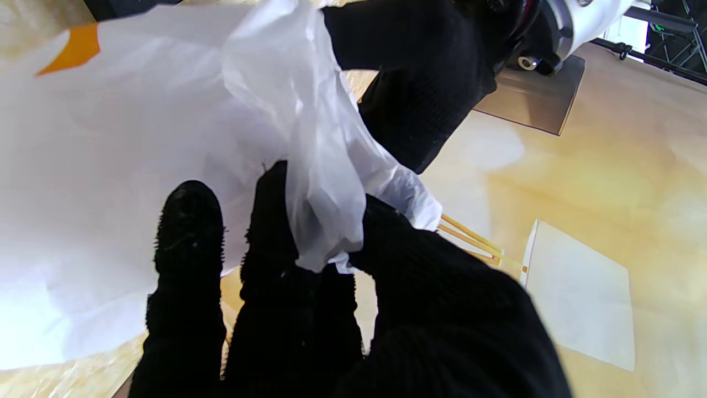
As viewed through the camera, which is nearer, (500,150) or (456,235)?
(456,235)

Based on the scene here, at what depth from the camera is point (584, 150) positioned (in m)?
0.599

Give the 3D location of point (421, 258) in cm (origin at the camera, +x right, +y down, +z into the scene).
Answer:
(1.8, 1.4, 6.8)

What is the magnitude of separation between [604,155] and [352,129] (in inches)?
28.45

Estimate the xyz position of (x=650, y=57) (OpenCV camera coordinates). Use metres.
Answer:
(0.754, -0.340, 0.716)

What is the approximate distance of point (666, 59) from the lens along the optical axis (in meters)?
0.712

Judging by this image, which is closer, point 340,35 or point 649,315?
point 340,35

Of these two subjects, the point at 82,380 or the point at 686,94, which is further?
the point at 686,94

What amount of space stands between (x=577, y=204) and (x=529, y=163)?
111 mm

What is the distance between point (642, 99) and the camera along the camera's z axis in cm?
65.4

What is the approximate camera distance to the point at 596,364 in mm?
428

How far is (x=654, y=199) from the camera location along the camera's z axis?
1.823 feet

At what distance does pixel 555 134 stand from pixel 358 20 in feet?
2.179

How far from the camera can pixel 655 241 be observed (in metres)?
0.523

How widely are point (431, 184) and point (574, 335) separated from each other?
1.048 feet

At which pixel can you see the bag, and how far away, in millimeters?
(323, 222), 87 millimeters

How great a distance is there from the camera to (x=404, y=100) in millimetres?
130

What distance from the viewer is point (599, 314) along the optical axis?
1.530 feet
